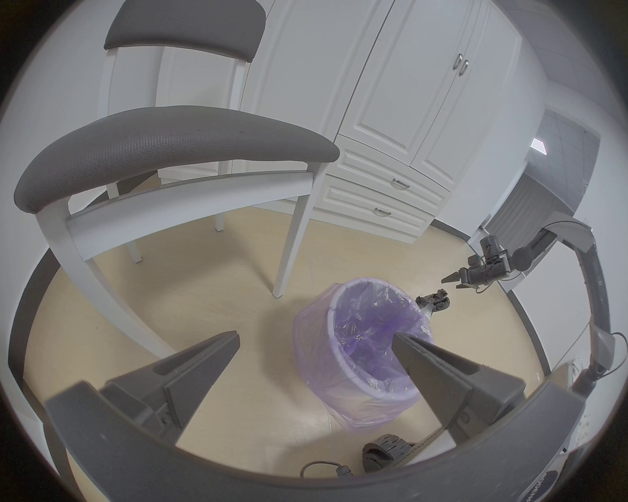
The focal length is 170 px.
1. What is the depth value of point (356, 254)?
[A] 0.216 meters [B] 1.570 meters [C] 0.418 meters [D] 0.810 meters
D
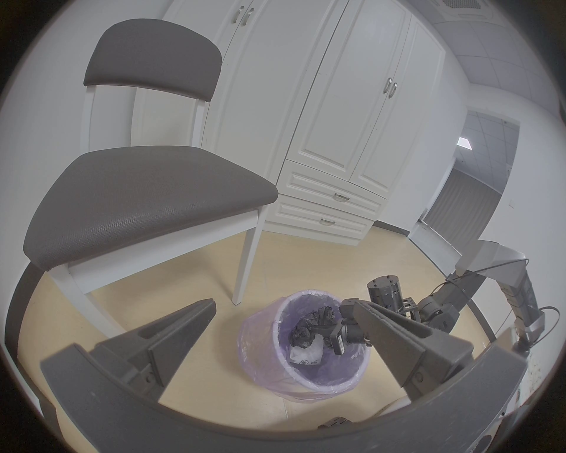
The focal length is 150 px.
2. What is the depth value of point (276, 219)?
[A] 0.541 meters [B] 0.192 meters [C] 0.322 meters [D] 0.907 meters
D
